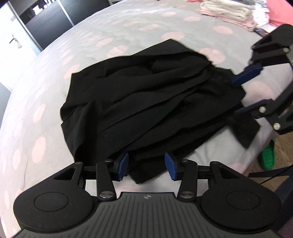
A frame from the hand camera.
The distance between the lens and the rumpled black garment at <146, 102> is 19.5 centimetres.
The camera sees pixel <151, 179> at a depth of 17.3 centimetres.
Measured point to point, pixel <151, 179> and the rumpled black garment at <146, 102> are 10.7 centimetres apart.
